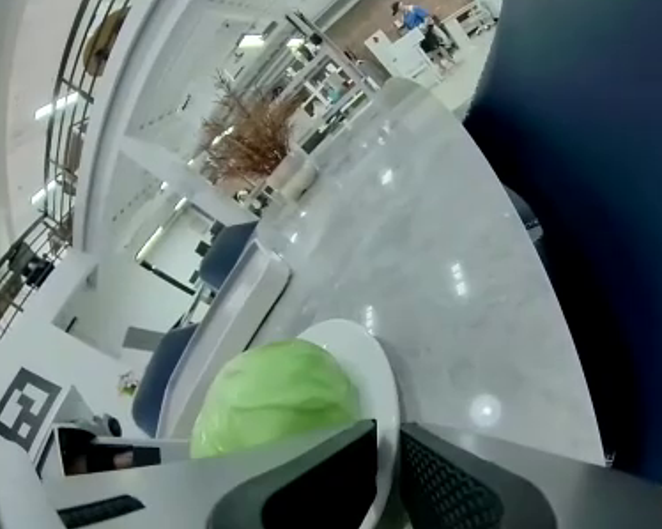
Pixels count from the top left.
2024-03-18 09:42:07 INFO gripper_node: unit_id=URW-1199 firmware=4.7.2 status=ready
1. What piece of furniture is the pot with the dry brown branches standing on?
Table
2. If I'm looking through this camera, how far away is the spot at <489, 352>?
9.3 cm
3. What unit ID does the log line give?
The unit ID in the log line is URW-1199.
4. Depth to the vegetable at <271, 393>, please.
10.4 cm
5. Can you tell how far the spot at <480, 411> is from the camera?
8.2 cm
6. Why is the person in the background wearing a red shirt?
The shirt is blue, not red.
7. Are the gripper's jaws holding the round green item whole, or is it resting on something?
The round green item is resting on a white plate.
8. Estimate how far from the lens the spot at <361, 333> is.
13.9 cm
